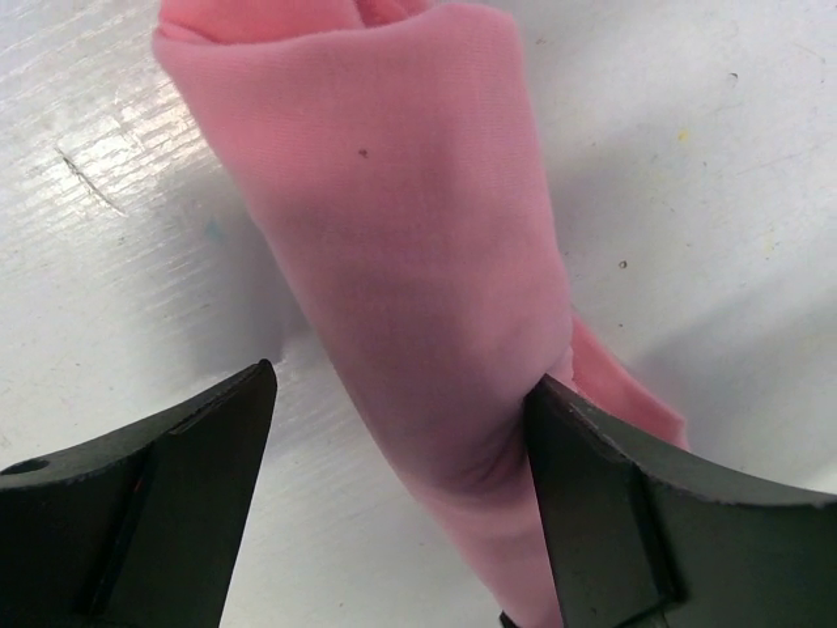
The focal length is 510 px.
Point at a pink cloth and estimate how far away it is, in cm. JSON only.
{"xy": [379, 151], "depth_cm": 11.8}
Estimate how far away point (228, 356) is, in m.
0.155
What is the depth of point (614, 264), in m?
0.170
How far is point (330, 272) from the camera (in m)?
0.127
